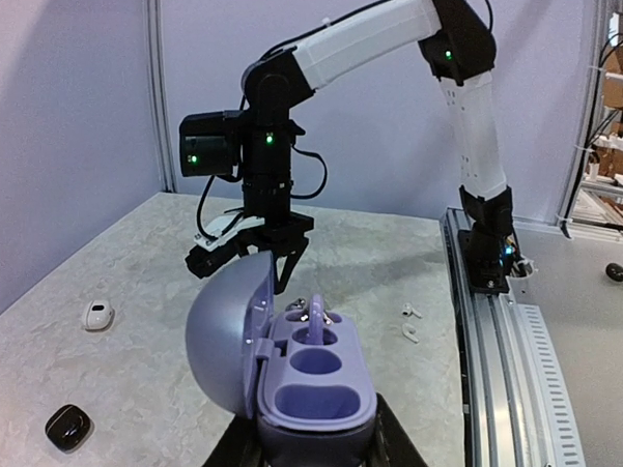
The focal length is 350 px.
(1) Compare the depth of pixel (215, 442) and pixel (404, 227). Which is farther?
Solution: pixel (404, 227)
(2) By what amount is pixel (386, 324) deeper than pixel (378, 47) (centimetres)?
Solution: around 11.5 cm
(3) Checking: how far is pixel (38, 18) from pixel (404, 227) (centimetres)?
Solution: around 83.0 cm
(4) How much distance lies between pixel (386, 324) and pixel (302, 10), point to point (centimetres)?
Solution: around 63.6 cm
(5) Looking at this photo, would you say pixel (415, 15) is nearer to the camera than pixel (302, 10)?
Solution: yes
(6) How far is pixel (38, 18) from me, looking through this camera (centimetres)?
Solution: around 41.9 cm
